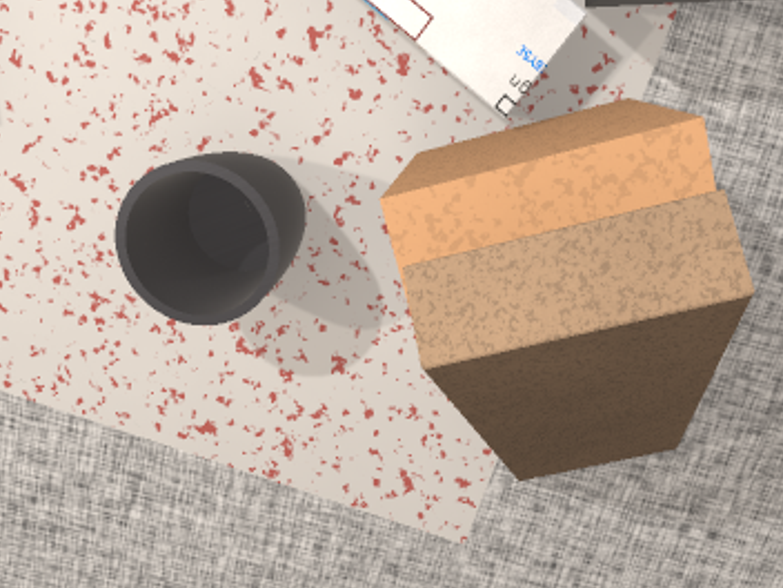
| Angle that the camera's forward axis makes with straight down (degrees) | 15 |
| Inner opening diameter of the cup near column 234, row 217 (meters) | 0.050 |
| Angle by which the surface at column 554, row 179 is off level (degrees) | 0 |
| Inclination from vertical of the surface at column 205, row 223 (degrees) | 90 |
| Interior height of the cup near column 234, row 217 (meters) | 0.060 |
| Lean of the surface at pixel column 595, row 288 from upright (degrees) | 57 |
